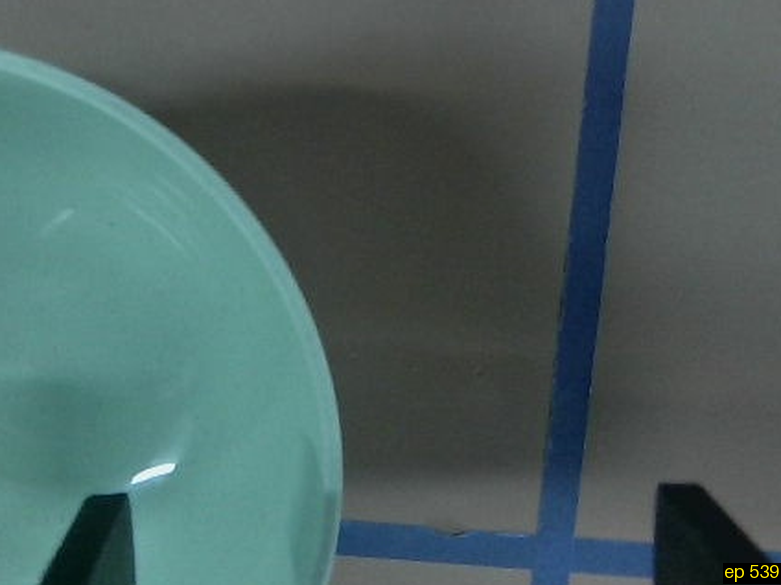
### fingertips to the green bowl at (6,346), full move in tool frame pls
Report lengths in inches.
To bring the fingertips to the green bowl at (6,346), the gripper must move 3.5 inches left, 0.7 inches up and 1.8 inches forward.

